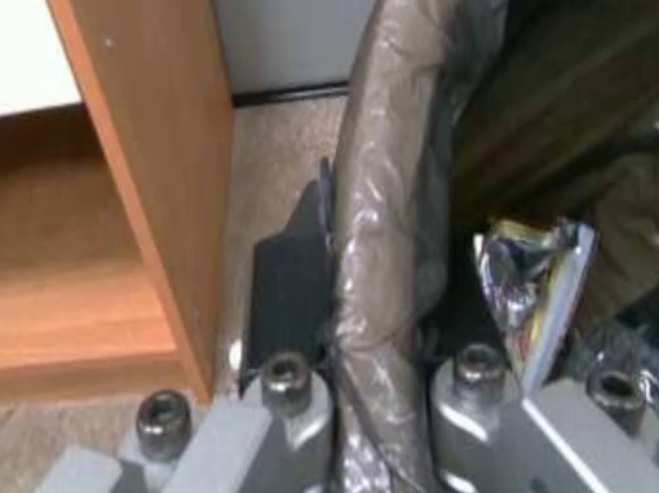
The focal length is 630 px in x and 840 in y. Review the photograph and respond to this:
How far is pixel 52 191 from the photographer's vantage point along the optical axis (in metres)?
0.61

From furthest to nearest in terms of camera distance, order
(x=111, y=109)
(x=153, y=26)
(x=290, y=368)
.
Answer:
(x=153, y=26)
(x=111, y=109)
(x=290, y=368)

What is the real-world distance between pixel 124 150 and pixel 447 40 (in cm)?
29.1

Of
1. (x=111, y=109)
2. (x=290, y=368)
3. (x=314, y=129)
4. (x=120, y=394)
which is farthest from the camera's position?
(x=314, y=129)

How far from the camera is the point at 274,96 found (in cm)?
72.5

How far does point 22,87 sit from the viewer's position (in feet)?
1.07

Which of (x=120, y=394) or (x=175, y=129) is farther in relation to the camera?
(x=120, y=394)

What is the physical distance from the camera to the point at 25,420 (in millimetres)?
559

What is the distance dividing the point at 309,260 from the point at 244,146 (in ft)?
1.88

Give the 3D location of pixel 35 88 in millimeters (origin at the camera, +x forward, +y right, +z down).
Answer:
(328, -158, -64)

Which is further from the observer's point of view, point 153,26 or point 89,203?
point 89,203

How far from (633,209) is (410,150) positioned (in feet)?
0.44

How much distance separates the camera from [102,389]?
0.55 m

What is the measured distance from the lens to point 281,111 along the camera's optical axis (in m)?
0.71

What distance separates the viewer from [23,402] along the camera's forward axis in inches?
22.27

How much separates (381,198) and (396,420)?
0.03m

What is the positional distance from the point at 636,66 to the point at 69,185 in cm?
54.9

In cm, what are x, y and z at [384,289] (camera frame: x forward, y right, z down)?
(10.9, 0.9, 0.5)

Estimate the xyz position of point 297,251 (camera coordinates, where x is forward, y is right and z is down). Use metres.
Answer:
(0.128, -0.006, 0.001)

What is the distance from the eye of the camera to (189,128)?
506 millimetres

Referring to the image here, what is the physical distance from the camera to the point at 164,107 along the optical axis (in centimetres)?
44.5

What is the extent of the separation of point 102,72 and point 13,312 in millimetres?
284

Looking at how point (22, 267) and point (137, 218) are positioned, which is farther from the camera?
point (22, 267)
